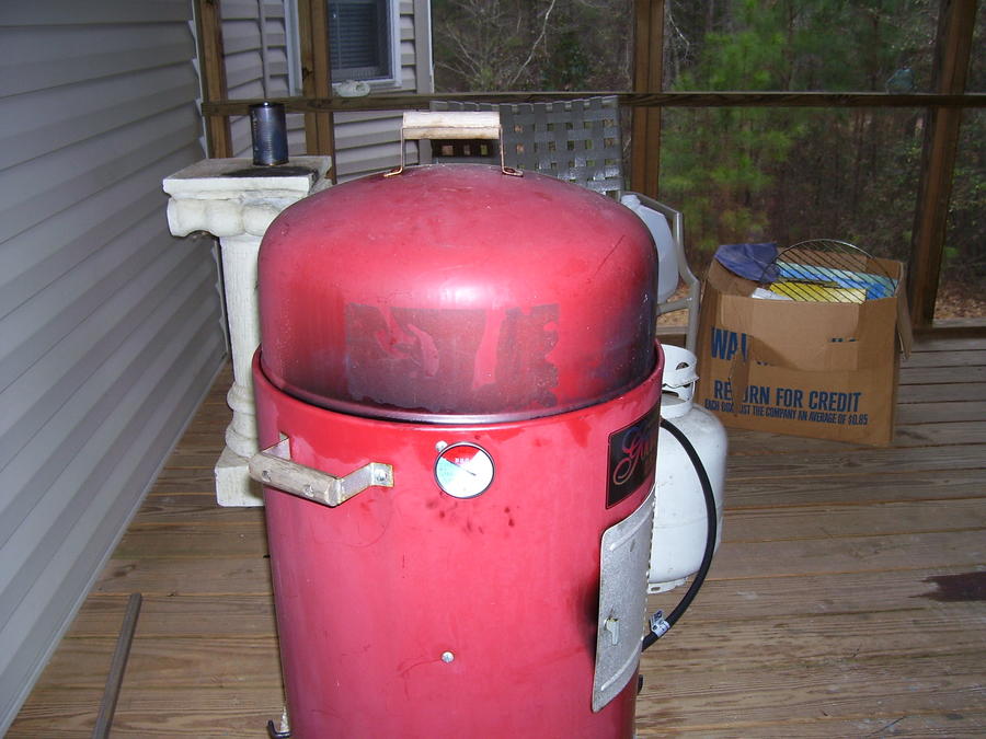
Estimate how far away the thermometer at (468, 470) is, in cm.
87.0
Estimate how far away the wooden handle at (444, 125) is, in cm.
98.3
